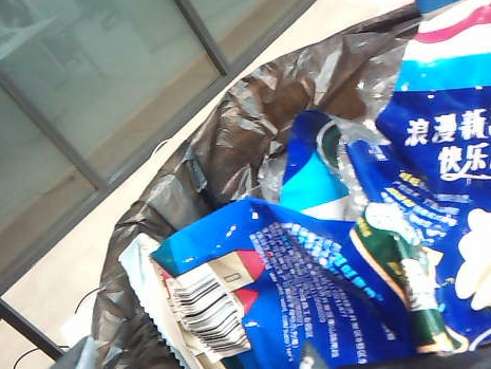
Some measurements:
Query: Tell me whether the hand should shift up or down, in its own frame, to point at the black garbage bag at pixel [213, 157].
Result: down
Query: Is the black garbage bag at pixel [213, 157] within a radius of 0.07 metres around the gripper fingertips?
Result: no
